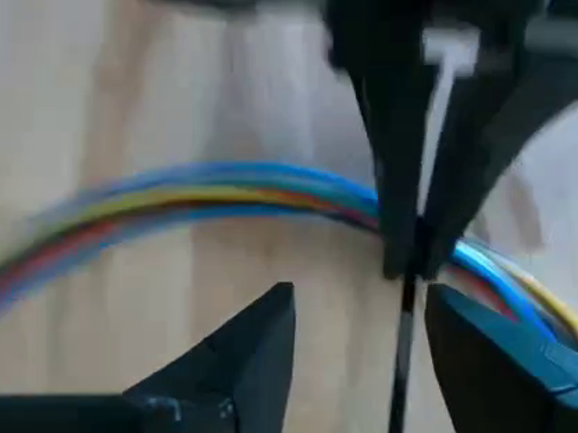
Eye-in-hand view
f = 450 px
The surface at (211, 96) is how far from the camera (mm)? Tell me briefly. Somewhere near 185 mm.
I need to know if the surface at (336, 89) is closer than 90 mm to the camera. True or false? False
Between the surface at (207, 360) and the surface at (289, 56), what's the distance (mm)? Tell me briefly. That's roughly 158 mm.
Depth of the surface at (545, 225) from the viewer (mm)? Tell me briefly. Its depth is about 164 mm.
Please report the distance between the lens and the surface at (207, 360). Use mm. Tell me briefly. 67 mm from the camera.
Please tell me the depth of the surface at (485, 27) as seen from the camera. Use mm. Tell me briefly. That's 113 mm.
